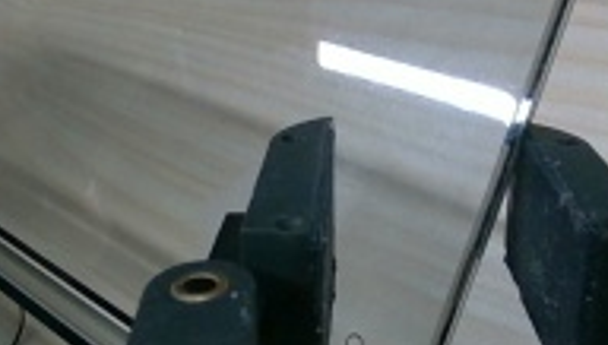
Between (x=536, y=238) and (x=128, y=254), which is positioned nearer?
(x=536, y=238)

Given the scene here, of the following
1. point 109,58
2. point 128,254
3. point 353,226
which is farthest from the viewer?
point 109,58

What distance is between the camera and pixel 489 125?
18.5 centimetres

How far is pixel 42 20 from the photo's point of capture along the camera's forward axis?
28.9 cm

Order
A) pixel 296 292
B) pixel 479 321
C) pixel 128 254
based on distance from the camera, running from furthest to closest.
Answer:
1. pixel 128 254
2. pixel 479 321
3. pixel 296 292

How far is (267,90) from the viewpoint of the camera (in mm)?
221

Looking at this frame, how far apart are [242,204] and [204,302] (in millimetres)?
131

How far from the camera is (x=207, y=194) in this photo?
0.204 metres

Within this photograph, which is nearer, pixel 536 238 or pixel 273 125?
pixel 536 238

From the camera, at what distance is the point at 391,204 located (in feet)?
0.594

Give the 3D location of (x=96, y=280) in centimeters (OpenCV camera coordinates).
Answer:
(-5.7, 3.0, 20.0)

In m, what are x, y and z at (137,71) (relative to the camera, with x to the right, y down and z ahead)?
(-0.058, -0.036, 0.249)

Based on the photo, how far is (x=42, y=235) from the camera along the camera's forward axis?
217 millimetres

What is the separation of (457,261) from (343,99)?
66 millimetres

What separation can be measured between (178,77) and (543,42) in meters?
0.121

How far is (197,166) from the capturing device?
212mm

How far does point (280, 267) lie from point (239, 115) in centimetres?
14.9

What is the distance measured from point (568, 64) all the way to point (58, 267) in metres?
0.157

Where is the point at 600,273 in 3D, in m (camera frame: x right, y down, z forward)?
(0.031, 0.011, 0.071)

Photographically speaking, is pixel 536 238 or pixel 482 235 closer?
pixel 536 238

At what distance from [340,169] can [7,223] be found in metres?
0.109

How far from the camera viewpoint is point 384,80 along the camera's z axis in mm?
207

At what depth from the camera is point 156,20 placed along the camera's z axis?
26.3cm
